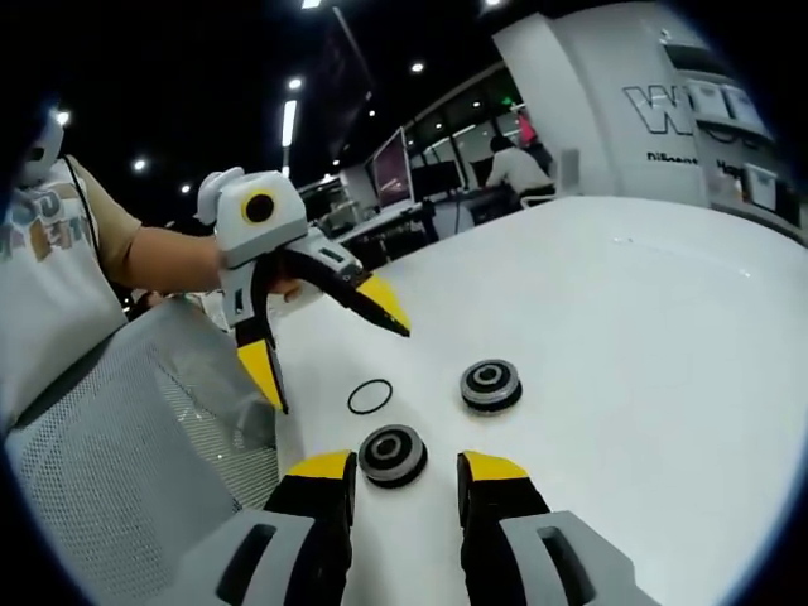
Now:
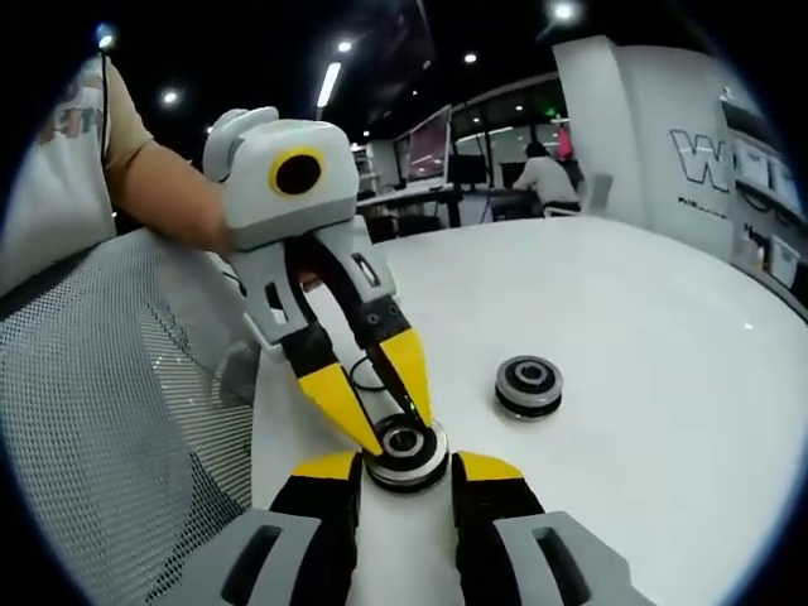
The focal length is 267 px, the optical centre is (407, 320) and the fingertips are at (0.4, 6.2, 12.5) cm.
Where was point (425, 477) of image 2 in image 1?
[408, 472]
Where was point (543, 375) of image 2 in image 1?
[498, 374]
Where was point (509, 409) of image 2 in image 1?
[475, 408]
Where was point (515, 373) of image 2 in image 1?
[474, 377]
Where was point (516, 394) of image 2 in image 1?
[477, 395]
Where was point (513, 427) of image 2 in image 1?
[481, 422]
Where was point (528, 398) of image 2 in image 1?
[488, 396]
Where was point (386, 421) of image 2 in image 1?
[375, 433]
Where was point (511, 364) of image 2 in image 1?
[472, 370]
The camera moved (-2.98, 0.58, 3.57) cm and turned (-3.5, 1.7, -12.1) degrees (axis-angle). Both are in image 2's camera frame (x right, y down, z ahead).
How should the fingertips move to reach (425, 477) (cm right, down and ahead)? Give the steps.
Match in image 1: (408, 472)
Lens distortion: too large to triangulate
Depth by eye ≈ 10.4 cm
Right of the camera ≈ 0.8 cm
Down from the camera ≈ 7.0 cm
From the fingertips = (right, down, depth) − fingertips = (0.8, 7.0, 10.4) − (0.4, 6.2, 12.5) = (0.4, 0.8, -2.1) cm
Would closing now pinch that exact spot? yes
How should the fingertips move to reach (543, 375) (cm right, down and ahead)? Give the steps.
Match in image 1: (498, 374)
Lens distortion: too large to triangulate
Depth by eye ≈ 13.9 cm
Right of the camera ≈ 7.9 cm
Down from the camera ≈ 3.2 cm
From the fingertips = (right, down, depth) − fingertips = (7.9, 3.2, 13.9) − (0.4, 6.2, 12.5) = (7.5, -3.0, 1.4) cm
Would closing now pinch that exact spot? no
